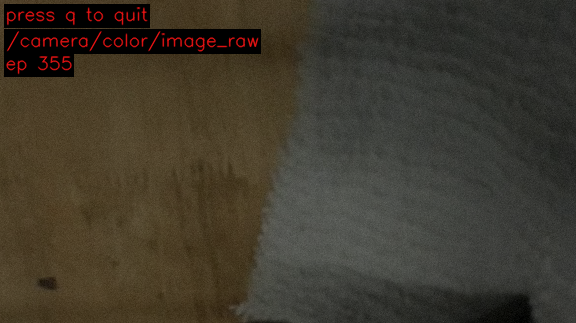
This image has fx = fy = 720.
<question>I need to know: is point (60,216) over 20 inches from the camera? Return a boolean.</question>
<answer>False</answer>
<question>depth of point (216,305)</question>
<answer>10.4 inches.</answer>
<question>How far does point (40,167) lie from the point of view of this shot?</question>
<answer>10.5 inches.</answer>
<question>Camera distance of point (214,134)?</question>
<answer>9.9 inches.</answer>
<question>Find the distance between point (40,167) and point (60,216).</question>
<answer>0.7 inches.</answer>
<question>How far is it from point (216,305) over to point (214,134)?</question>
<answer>2.4 inches.</answer>
